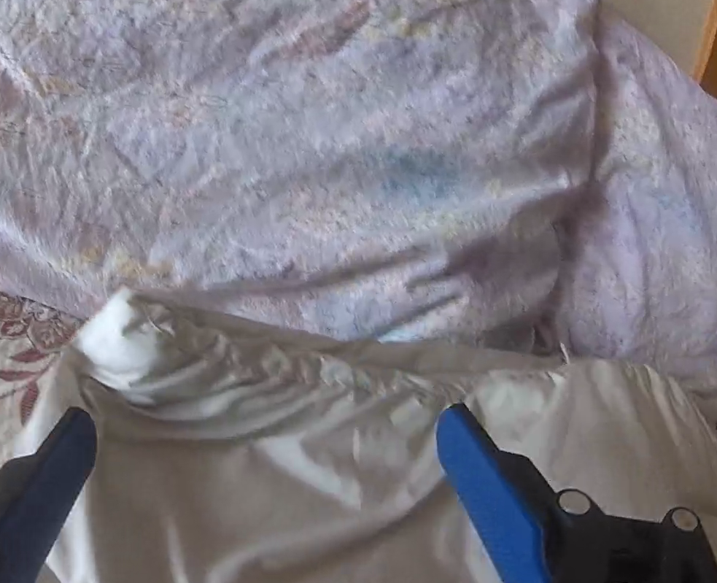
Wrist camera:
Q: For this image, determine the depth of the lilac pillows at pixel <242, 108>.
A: Approx. 0.262 m.
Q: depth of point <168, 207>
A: Approx. 0.267 m.
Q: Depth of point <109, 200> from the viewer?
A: Approx. 0.256 m.
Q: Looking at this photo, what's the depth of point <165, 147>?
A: Approx. 0.258 m.
